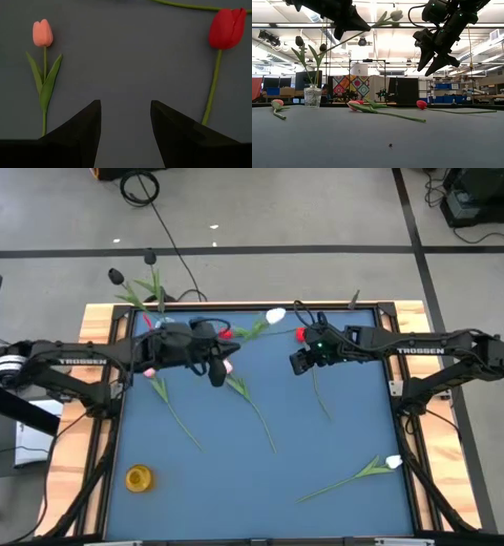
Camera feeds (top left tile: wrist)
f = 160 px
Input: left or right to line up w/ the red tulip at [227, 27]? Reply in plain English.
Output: The lateral correction needed for the red tulip at [227, 27] is to the right.
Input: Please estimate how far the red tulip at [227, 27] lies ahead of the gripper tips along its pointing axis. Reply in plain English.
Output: To be level with the red tulip at [227, 27], the gripper must still advance 0.089 meters.
